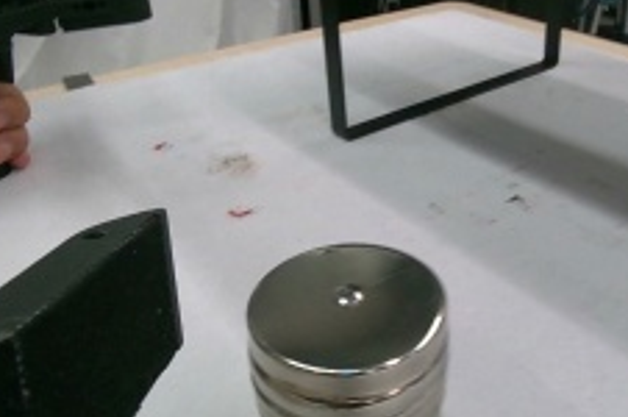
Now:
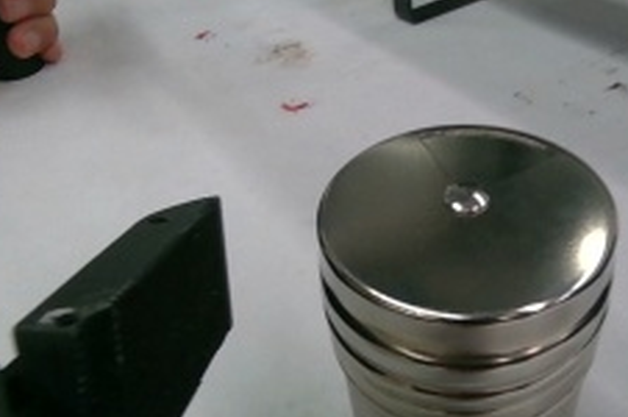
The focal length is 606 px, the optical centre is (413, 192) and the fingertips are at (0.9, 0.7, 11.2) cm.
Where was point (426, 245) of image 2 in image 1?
[321, 326]
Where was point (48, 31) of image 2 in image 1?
[19, 142]
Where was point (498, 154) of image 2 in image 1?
[373, 266]
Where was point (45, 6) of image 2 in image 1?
[20, 120]
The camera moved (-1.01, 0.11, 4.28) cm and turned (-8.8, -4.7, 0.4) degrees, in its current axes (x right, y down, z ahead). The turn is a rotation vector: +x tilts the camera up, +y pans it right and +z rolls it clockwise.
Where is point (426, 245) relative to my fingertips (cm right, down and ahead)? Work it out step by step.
Match in image 1: (321, 326)
Lens distortion: small
With the camera's turn undone = (321, 326) rotated by (8.8, 4.7, -0.4) degrees = (373, 231)
Disparity in x = 373 - 426 = -53 px
Pixels from centre = 373 - 413 = -40 px
Depth = (focal length * move right - pixels from centre * move ahead) / disparity = (606 * (-1.01) - (-40) * 4.28) / (-53) = (-612.06 - (-171.2)) / (-53) = -440.86 / (-53) = 8.3 cm
Right of the camera = (x - centre x) * depth / focal length = (426 - 413) * 8.3 / 606 = 0.2 cm
Down from the camera = (y - centre y) * depth / focal length = (245 - 192) * 8.3 / 606 = 0.7 cm
From the fingertips = (right, down, depth) - fingertips = (0.2, 0.7, 8.3) - (0.9, 0.7, 11.2) = (-0.7, 0.0, -2.9) cm
Between the fingers? maybe
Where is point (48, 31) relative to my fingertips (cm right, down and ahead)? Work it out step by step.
Match in image 1: (19, 142)
Lens distortion: small
With the camera's turn undone = (19, 142) rotated by (8.8, 4.7, -0.4) degrees = (77, 54)
Disparity in x = 77 - 48 = 29 px
Pixels from centre = 77 - 413 = -336 px
Depth = (focal length * move right - pixels from centre * move ahead) / disparity = (606 * (-1.01) - (-336) * 4.28) / 29 = (-612.06 - (-1438.08)) / 29 = 826.02 / 29 = 28.5 cm
Right of the camera: about -17.3 cm
Down from the camera: about -7.7 cm
From the fingertips = (right, down, depth) - fingertips = (-17.3, -7.7, 28.5) - (0.9, 0.7, 11.2) = (-18.2, -8.4, 17.3) cm
Between the fingers? no
